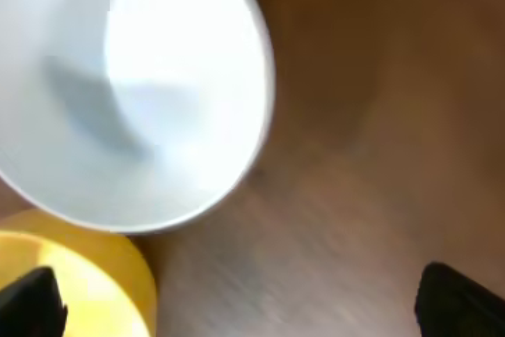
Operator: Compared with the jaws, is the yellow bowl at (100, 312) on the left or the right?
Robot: Left, I think.
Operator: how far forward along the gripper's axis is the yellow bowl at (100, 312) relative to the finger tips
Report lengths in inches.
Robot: Around 4.2 in forward.
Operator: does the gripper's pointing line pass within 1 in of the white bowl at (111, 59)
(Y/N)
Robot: N
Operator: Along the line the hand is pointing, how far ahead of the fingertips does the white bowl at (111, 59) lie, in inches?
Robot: Looks like 5.0 in.
